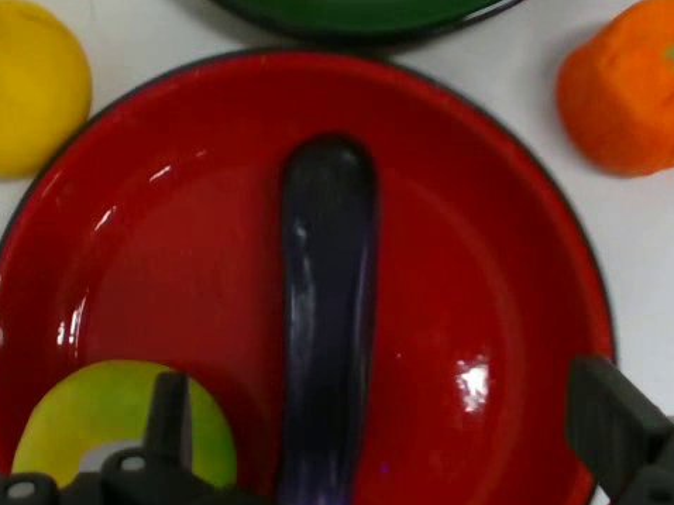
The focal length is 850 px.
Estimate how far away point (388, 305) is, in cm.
33.7
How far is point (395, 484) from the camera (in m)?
0.331
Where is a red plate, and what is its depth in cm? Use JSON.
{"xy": [141, 250], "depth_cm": 35.4}
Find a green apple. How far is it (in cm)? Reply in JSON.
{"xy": [93, 415], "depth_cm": 28.4}
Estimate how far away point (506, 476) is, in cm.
32.3
